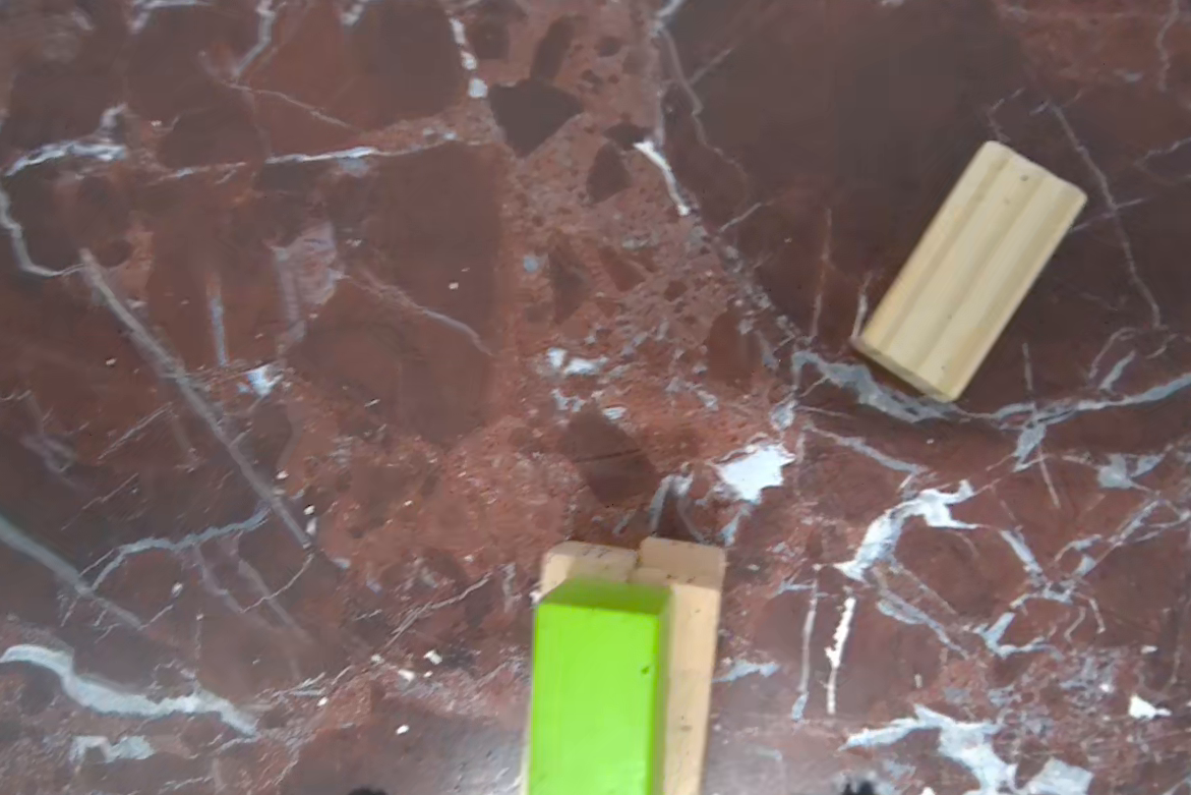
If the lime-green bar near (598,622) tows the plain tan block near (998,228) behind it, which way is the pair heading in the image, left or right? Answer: Left.
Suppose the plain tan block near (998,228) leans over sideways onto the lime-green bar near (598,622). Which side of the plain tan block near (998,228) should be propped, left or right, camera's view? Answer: Left.
